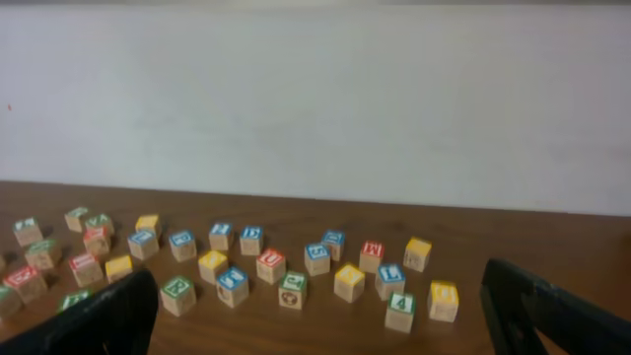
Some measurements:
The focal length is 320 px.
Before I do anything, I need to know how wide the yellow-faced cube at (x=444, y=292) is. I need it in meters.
0.034 m.
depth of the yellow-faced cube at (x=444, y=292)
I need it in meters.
0.395 m.
